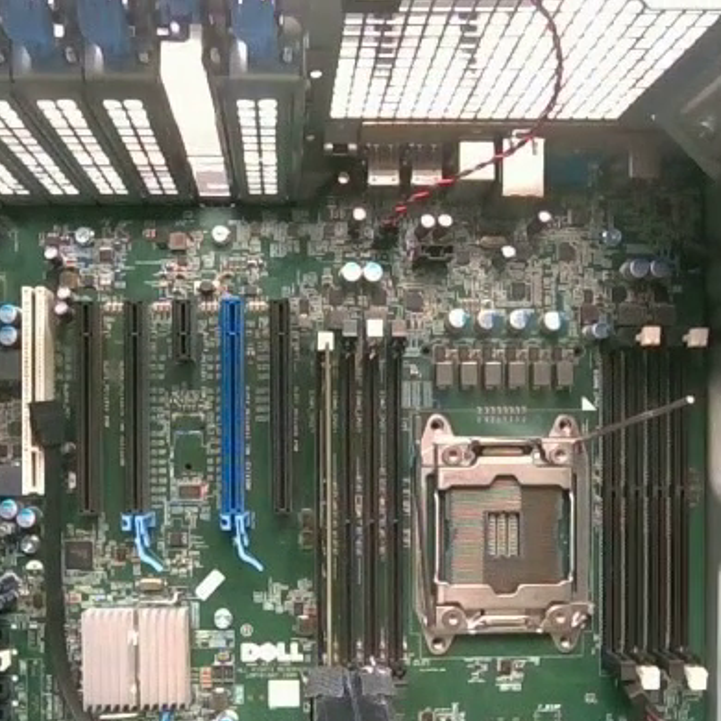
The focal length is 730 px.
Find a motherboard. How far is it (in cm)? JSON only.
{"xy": [333, 402], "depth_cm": 31.3}
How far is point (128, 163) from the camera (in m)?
0.267
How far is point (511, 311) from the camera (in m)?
0.316
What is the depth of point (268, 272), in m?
0.314
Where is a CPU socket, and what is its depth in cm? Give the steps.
Pixel: (501, 503)
Edge pixels: (500, 439), (503, 635)
Size in the image = √((503 − 500)² + (635 − 439)²) = 196 px
True size ≈ 8.4 cm
Depth = focal length × true size ÷ size in the image = 730 × 8.4 ÷ 196 = 31.3 cm
